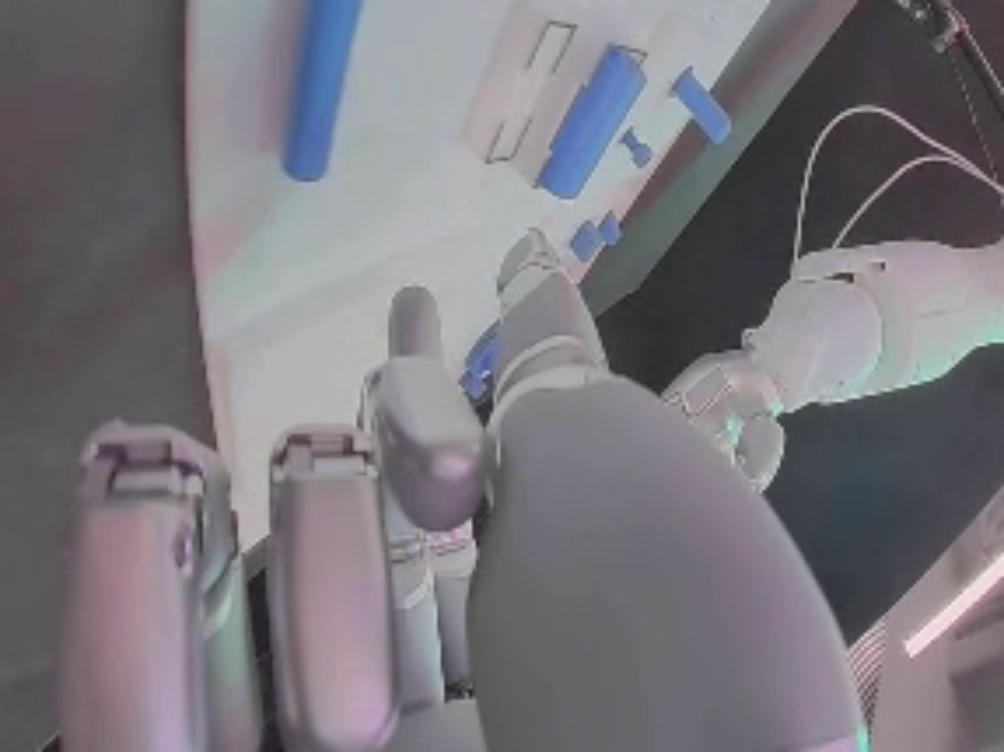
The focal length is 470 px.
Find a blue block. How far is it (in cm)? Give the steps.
Pixel: (592, 117)
Opposite edges: (551, 189), (634, 51)
Apparent span = √((634 - 551)² + (189 - 51)²) = 161 px
Physical span ≈ 6.3 cm
Depth = focal length × physical span / apparent span = 470 × 6.3 / 161 = 18.4 cm
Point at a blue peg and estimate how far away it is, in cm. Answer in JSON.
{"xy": [327, 54], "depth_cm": 9.2}
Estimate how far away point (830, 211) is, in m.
0.625
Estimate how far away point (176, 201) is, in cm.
10.6
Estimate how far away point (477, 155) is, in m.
0.195
